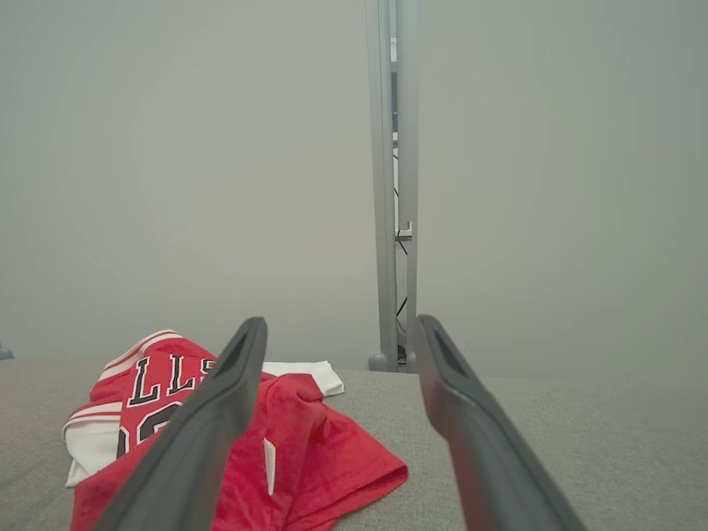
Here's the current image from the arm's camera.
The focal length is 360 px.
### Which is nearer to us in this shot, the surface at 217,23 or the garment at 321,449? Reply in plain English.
Between the surface at 217,23 and the garment at 321,449, the one closer to the camera is the garment at 321,449.

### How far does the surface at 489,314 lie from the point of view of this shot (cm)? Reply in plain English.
The depth of the surface at 489,314 is 65.3 cm.

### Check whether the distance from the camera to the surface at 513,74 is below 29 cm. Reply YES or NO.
NO

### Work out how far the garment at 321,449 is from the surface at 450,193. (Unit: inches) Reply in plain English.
The direct distance between the garment at 321,449 and the surface at 450,193 works out to 18.3 in.

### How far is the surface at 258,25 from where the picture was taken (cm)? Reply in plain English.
In camera coordinates, the surface at 258,25 has a depth of 55.9 cm.

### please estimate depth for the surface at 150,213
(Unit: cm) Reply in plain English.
Relative to the camera, the surface at 150,213 sits at a depth of 67.9 cm.

